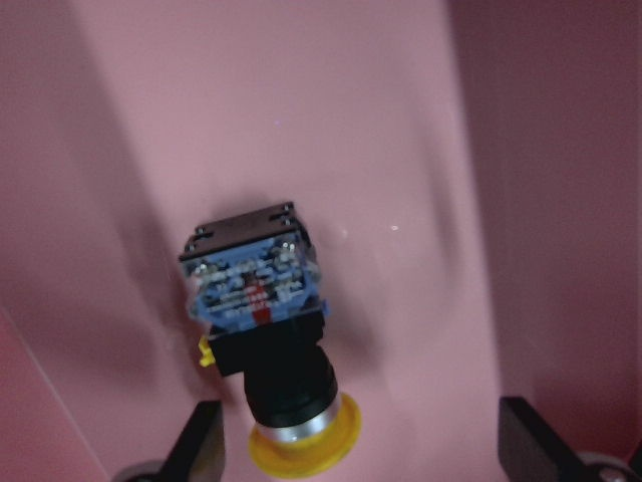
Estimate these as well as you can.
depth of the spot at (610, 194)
The depth is 15.7 cm.
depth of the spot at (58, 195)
The depth is 13.7 cm.
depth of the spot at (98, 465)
The depth is 17.4 cm.
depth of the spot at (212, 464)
The depth is 13.3 cm.
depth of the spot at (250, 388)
The depth is 14.0 cm.
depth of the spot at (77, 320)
The depth is 15.2 cm.
